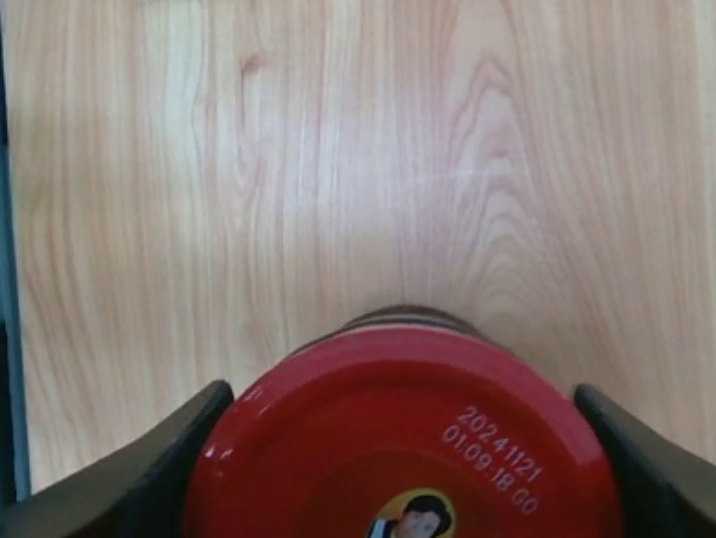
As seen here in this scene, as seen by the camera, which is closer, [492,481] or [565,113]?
[492,481]

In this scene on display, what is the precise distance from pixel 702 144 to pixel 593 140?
0.114 feet

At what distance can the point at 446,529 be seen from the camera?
10.0 centimetres

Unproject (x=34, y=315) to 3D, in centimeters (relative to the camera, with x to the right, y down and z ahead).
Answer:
(-11.4, 1.7, 25.9)

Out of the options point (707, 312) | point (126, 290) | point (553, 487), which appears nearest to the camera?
point (553, 487)

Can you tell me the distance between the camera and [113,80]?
0.26 metres

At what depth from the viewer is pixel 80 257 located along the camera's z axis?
25.6 centimetres

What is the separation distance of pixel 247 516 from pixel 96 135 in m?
0.19

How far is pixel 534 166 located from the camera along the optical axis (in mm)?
231

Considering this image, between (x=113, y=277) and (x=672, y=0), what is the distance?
0.684ft

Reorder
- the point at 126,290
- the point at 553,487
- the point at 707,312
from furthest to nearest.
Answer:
the point at 126,290 > the point at 707,312 > the point at 553,487

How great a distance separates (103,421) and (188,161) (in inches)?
3.74

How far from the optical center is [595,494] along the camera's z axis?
95 millimetres

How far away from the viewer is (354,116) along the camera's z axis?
241 mm

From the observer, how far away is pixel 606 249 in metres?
0.23

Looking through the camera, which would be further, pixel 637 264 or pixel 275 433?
pixel 637 264

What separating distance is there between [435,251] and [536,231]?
34mm

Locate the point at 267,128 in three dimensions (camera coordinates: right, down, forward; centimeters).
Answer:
(-3.0, -4.7, 24.6)

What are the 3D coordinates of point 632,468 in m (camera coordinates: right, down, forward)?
(0.037, 0.027, 0.093)

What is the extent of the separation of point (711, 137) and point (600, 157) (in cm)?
3.6

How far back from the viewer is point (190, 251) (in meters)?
0.25

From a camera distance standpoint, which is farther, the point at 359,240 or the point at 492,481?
the point at 359,240

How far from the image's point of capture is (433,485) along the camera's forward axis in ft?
0.33
